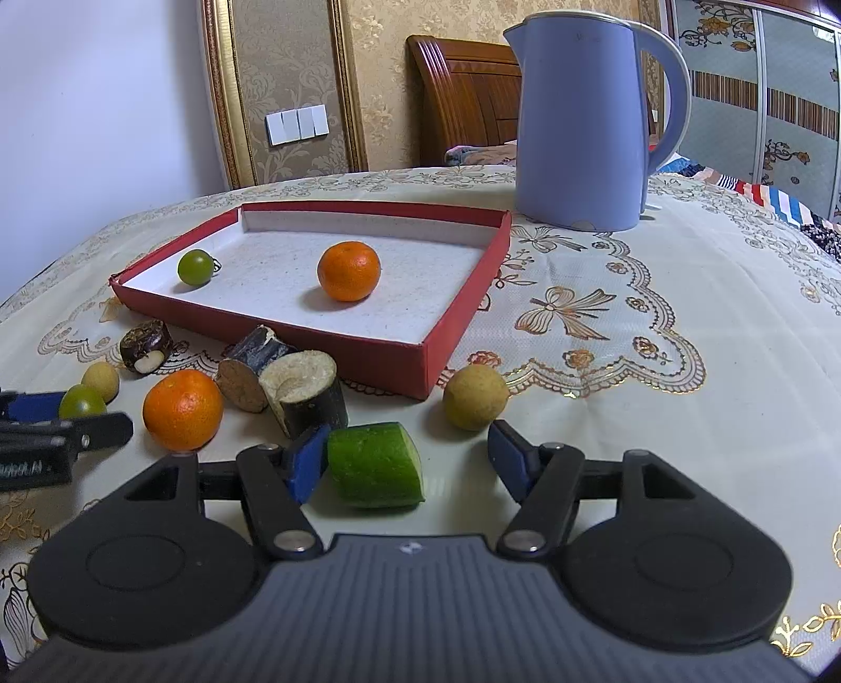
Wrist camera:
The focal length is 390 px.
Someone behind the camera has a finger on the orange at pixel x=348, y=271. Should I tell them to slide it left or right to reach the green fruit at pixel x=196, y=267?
Left
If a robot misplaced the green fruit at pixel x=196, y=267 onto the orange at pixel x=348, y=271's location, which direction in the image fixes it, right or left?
Left
